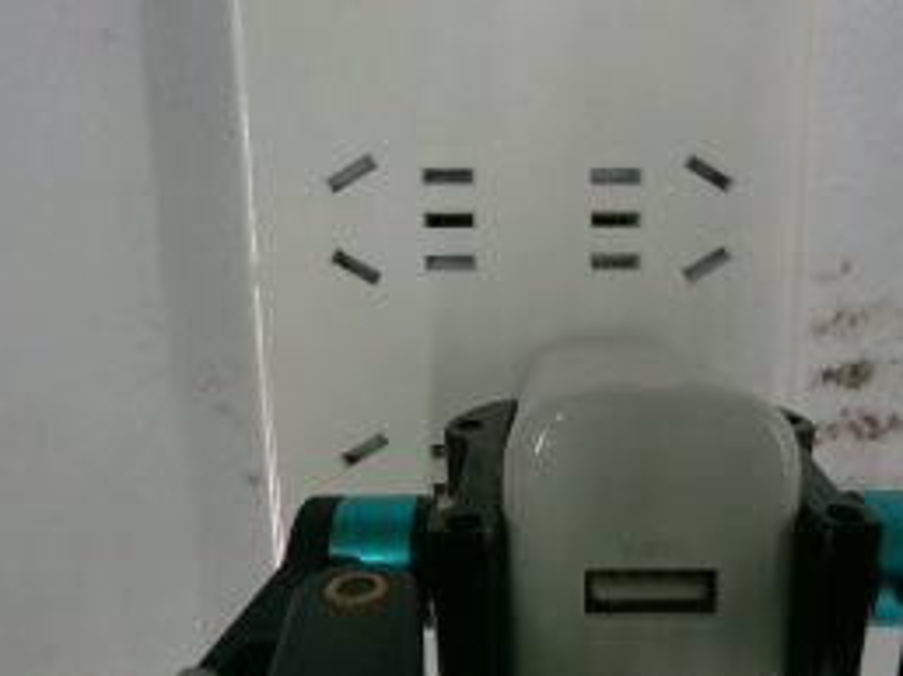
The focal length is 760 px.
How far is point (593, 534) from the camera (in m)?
0.078
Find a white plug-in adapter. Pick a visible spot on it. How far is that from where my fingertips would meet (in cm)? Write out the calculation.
Where the fingertips would meet: pixel (601, 463), depth ≈ 11.2 cm
White plug-in adapter: pixel (652, 460), depth ≈ 7.6 cm
Forward = object depth − fingertip depth = 7.6 − 11.2 = -3.6 cm
Right of the fingertips ≈ 0.2 cm
Down from the fingertips ≈ -0.2 cm
Total distance = √(forward² + right² + down²) = √((-3.6)² + 0.2² + (-0.2)²) = 3.6 cm
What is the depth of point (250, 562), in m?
0.152
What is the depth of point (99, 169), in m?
0.137
